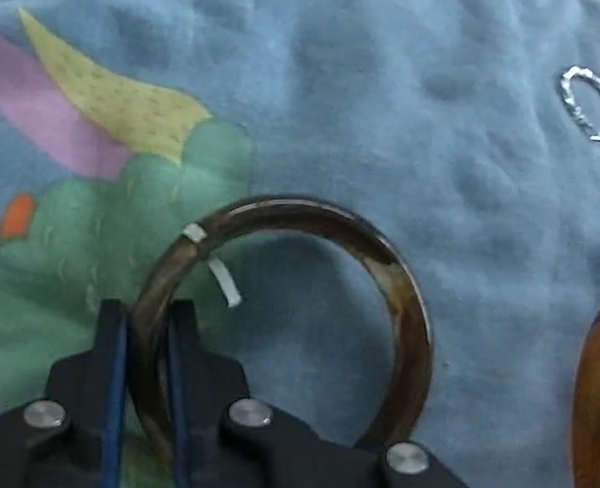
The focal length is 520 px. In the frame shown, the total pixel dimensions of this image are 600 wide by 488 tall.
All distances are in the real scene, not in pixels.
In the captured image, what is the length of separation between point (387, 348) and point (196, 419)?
66 millimetres

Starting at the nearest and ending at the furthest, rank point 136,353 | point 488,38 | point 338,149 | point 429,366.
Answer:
point 136,353
point 429,366
point 338,149
point 488,38

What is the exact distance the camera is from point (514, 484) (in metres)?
0.131

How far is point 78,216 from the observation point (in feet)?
0.399

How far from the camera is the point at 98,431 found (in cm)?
7.4

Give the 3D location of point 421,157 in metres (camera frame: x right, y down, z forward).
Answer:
(0.039, -0.026, 0.159)

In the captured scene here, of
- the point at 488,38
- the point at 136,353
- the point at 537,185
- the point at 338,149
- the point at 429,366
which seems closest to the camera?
the point at 136,353

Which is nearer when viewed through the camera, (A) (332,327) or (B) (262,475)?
(B) (262,475)

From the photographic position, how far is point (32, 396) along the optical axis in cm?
10.6

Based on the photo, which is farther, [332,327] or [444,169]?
[444,169]

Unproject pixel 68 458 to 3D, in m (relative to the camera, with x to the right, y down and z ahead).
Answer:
(-0.034, 0.035, 0.070)

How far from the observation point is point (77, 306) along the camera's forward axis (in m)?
0.115

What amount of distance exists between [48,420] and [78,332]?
4.4 cm

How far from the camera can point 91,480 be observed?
0.067 m

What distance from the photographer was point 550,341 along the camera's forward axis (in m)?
0.151

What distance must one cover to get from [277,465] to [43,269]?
79 millimetres

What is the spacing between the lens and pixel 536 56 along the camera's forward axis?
201 mm

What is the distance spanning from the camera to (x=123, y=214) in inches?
4.90

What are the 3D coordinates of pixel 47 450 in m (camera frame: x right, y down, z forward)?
(-0.037, 0.034, 0.069)

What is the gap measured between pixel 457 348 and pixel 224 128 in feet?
0.301

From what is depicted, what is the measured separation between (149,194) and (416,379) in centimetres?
8.4

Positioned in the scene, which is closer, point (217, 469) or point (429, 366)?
point (217, 469)

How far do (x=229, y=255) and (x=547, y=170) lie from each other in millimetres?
124
